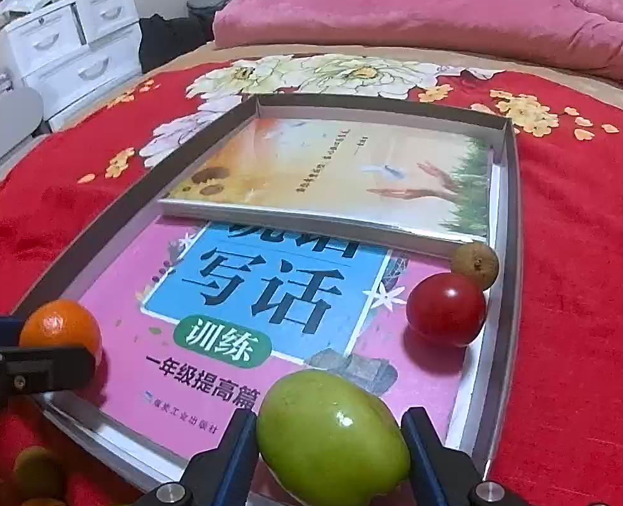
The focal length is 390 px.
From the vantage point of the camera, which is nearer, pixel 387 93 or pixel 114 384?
pixel 114 384

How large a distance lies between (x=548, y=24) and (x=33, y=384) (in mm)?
736

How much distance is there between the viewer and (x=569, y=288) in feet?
0.53

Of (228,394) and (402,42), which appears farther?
(402,42)

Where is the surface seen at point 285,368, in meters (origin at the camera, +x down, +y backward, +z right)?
(0.047, -0.155, -0.011)

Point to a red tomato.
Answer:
(446, 308)

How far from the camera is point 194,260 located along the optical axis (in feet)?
0.71

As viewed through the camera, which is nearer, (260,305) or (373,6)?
(260,305)

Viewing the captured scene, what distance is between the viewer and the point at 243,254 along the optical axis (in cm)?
21.2

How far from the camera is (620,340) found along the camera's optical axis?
13.5 cm

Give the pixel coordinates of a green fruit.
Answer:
(333,441)

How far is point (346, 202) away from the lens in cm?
22.1

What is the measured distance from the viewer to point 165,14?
1810 millimetres

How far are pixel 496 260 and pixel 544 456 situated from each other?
8.9cm

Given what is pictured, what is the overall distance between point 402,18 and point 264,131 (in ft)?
1.40

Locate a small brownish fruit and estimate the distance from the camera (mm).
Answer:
(474,265), 161 mm

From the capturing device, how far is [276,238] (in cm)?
21.8

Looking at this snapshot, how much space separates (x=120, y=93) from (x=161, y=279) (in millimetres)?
553

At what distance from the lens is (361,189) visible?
0.755ft

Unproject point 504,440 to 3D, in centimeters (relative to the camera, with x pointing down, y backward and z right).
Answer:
(6.6, -11.6, 7.0)

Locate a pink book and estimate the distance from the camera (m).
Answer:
(235, 343), 0.167 m
